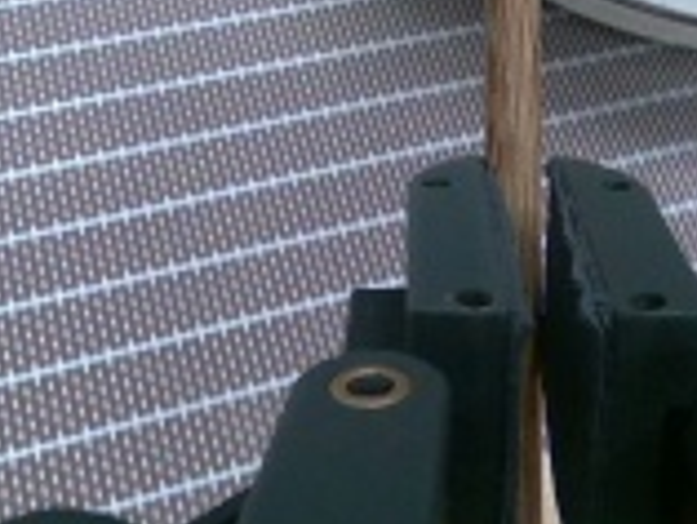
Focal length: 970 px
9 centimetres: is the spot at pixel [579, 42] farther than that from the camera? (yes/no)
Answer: yes
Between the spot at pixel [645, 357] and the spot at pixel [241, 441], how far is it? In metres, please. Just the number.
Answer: 0.099
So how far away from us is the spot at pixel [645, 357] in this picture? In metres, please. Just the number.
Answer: 0.079
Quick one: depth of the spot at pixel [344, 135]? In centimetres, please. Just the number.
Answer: 19.0
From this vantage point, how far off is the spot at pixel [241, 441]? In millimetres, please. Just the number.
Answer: 165
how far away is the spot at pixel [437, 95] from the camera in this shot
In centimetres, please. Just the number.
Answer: 19.5
